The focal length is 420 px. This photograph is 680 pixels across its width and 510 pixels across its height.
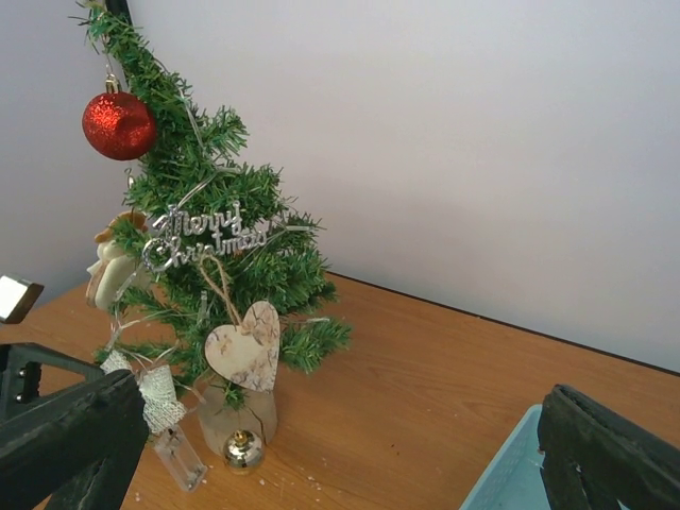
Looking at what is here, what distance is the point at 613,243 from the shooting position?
23.31 inches

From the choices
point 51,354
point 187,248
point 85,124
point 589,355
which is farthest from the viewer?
point 589,355

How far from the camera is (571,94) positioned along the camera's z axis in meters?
0.53

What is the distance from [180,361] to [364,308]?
37.6cm

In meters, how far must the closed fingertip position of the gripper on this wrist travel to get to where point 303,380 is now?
0.54

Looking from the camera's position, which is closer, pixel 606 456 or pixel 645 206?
pixel 606 456

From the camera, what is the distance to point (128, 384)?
91 mm

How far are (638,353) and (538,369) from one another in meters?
0.18

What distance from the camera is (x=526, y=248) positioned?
0.66 meters

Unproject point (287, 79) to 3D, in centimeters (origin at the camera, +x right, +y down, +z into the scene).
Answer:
(-9.0, -30.0, 71.6)

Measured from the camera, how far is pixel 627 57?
489mm

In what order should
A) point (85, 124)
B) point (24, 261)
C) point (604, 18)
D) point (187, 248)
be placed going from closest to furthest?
point (85, 124), point (187, 248), point (604, 18), point (24, 261)

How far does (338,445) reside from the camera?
51.9 cm

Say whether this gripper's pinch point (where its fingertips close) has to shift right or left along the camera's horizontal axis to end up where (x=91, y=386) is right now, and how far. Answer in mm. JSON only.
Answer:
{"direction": "left", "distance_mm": 50}

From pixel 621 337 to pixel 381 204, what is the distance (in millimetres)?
442

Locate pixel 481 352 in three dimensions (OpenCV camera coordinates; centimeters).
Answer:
(22.4, 15.6, 65.3)

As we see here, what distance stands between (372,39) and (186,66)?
400mm

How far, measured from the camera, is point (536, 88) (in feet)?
1.80

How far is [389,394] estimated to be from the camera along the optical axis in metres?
0.59

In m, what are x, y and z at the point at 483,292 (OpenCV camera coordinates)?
(0.255, 0.070, 0.733)

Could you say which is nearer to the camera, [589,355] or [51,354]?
[51,354]

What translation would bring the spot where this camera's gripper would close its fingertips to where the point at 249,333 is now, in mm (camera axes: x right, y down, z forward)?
(-77, 34, 251)

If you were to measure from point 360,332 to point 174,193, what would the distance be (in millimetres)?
426

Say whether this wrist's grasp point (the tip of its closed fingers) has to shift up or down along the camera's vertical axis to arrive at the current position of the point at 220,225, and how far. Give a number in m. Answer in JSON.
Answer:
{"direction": "up", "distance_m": 0.055}

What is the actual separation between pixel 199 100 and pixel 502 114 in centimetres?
58.0

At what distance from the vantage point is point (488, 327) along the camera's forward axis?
701mm
